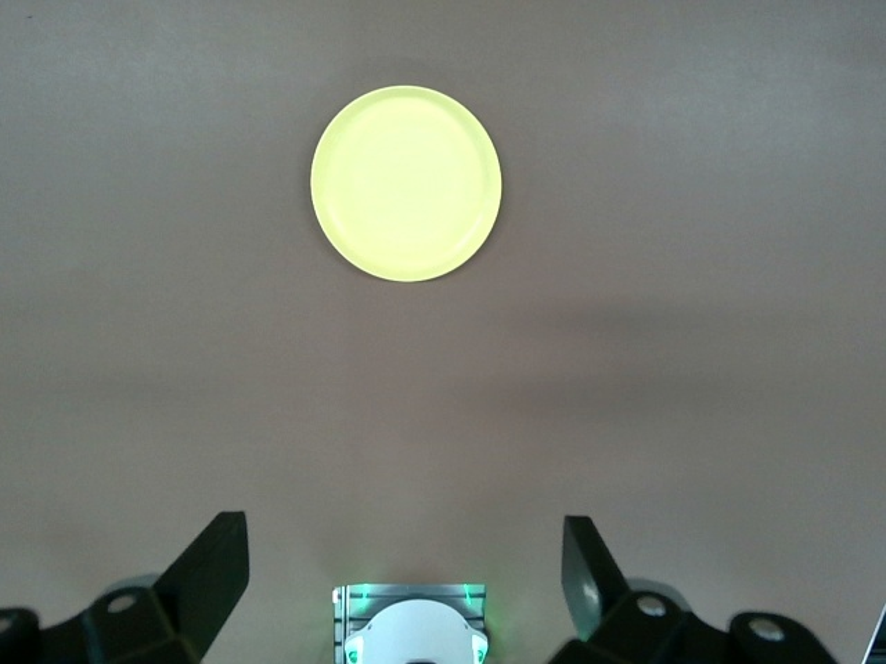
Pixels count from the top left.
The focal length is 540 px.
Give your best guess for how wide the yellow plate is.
About 18.3cm.
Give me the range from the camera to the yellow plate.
About 52.7cm.
